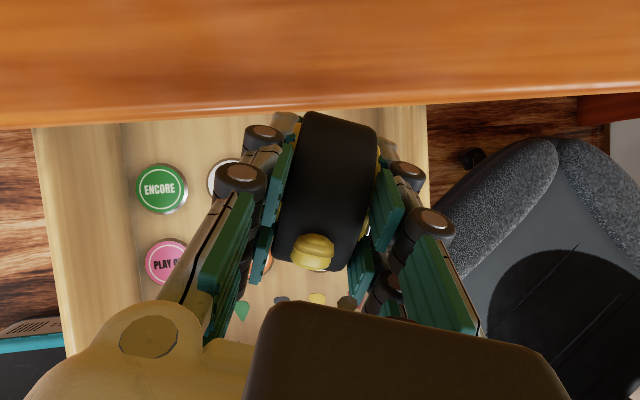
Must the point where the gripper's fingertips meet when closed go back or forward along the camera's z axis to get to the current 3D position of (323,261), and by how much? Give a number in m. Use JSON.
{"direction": "back", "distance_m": 0.022}

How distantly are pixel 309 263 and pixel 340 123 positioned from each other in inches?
2.25

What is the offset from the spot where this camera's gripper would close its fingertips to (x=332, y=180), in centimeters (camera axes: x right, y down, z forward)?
(0.3, -0.3, -2.7)

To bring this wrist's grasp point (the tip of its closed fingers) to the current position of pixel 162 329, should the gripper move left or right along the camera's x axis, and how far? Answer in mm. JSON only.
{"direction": "left", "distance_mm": 25}

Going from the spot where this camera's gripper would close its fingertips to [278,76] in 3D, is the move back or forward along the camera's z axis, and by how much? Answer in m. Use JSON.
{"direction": "forward", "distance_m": 0.062}

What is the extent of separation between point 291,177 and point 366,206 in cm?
3.0

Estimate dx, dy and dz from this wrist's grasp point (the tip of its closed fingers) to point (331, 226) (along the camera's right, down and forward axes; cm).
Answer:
(0.3, 1.4, -2.6)

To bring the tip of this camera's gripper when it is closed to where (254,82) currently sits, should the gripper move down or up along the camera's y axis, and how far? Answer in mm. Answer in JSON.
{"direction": "up", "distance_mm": 69}

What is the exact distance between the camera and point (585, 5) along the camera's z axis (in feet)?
0.739

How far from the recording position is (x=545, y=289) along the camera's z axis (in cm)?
55.1

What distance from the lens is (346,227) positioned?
0.408ft

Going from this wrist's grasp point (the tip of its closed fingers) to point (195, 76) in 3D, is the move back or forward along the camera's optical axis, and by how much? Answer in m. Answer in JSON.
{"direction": "forward", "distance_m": 0.057}

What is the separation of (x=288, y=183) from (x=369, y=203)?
0.106 ft

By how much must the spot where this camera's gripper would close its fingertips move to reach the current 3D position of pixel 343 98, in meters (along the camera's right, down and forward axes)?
(0.014, -0.061, 0.068)

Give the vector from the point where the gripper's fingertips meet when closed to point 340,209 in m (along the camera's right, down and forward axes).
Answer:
(0.006, 0.008, -0.027)

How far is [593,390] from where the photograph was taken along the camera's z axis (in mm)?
580

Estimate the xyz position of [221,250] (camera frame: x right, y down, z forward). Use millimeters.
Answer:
(-20, 11, 70)

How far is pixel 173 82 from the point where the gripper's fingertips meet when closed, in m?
0.127

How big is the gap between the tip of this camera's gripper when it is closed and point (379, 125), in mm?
255

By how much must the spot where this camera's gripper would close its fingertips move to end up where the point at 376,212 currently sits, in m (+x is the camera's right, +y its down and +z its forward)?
(0.019, 0.009, -0.030)
